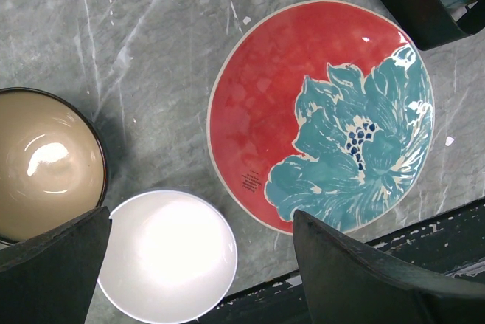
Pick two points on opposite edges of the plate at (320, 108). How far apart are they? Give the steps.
Real span: about 21.4 cm
Edge pixels: (208, 117), (433, 117)
Span in the image = 433 - 208 = 225 px
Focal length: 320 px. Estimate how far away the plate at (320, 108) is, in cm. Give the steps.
Distance from the camera = focal length * real span / span in the image = 320 * 21.4 / 225 = 30.4 cm
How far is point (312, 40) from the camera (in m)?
0.291
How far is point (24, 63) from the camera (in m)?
0.292
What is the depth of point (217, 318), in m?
0.341
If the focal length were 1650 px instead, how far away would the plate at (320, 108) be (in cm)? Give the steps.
Distance from the camera = focal length * real span / span in the image = 1650 * 21.4 / 225 = 156.9 cm
